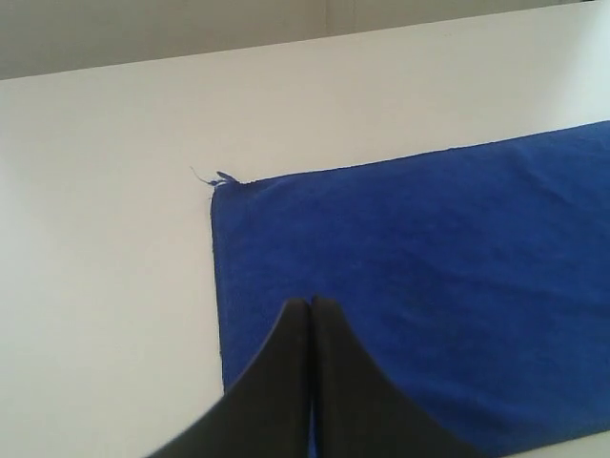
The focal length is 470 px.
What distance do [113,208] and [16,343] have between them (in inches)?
5.73

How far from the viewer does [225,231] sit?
43.1cm

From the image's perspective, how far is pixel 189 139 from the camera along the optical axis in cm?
52.7

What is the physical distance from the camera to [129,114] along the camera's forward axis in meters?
0.566

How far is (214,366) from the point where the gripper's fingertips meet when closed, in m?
0.245

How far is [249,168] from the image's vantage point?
1.608 feet

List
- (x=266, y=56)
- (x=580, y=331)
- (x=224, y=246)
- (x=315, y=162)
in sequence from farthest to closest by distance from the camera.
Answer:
(x=266, y=56)
(x=315, y=162)
(x=224, y=246)
(x=580, y=331)

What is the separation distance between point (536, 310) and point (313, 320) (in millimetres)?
317

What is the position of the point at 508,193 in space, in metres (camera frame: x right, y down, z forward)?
(0.195, -0.014, 0.448)

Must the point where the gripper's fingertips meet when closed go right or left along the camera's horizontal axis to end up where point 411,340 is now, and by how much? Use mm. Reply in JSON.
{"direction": "right", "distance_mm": 79}

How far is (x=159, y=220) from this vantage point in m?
0.443

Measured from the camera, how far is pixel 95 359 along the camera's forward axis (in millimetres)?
348

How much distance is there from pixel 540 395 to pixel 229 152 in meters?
0.359

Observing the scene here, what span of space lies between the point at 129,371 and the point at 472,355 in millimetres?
247

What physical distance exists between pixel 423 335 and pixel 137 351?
21.3 cm

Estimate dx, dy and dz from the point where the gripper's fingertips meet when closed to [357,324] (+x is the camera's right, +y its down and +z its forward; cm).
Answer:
(4.0, 5.8, 24.2)

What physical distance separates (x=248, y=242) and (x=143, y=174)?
0.151 meters

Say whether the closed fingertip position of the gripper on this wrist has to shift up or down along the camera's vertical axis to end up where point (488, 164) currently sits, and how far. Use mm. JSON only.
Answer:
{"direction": "up", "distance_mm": 75}

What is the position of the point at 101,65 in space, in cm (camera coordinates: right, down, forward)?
(-29.7, -21.0, 69.8)

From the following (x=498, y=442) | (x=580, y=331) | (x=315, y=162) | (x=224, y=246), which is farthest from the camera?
(x=315, y=162)

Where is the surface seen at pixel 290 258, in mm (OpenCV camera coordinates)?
(-11, 44, 408)

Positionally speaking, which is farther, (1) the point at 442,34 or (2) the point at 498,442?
(1) the point at 442,34

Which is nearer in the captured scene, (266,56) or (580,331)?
(580,331)

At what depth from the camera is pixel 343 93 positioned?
57.8 centimetres

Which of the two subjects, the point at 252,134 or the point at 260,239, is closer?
the point at 260,239

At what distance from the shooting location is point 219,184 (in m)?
0.474

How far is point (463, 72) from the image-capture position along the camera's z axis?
600 mm
